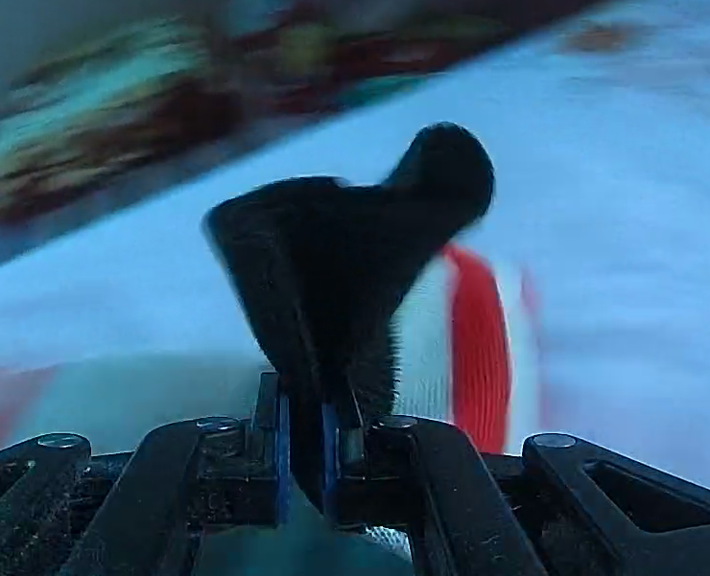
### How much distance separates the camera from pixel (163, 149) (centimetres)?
About 114.0 cm from the camera.

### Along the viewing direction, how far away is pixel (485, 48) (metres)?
Estimated at 1.103 m.

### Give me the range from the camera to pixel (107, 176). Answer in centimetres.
I'd say 113.9 cm.

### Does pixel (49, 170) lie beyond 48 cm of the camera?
Yes

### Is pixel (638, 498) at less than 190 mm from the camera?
Yes

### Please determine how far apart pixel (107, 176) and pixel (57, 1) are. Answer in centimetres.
roughly 72.0 cm

